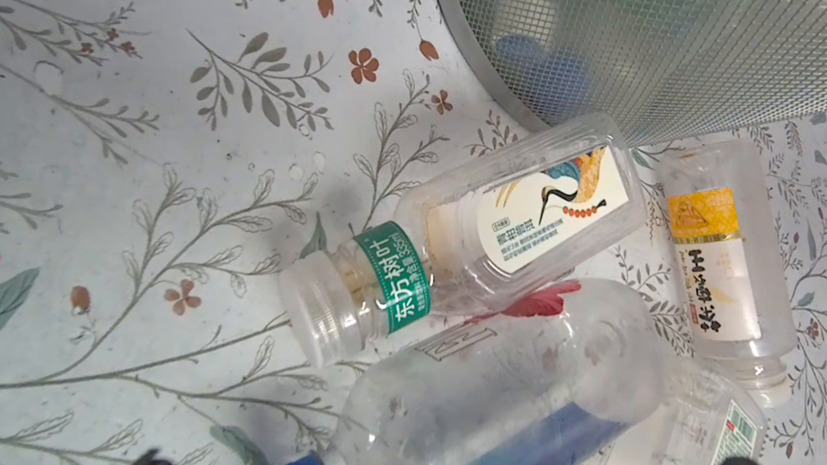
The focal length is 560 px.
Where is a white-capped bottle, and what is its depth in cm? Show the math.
Location: (499, 224)
Opposite edges: (291, 323), (634, 167)
Size in the image = √((634 - 291)² + (323 - 167)²) = 377 px
Actual size ≈ 16.0 cm
Distance from the camera = focal length · actual size / size in the image = 560 · 16.0 / 377 = 23.8 cm
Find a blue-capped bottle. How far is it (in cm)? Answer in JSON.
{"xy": [477, 416], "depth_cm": 20.3}
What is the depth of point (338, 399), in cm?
24.1
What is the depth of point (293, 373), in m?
0.233
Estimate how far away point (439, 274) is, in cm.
22.4
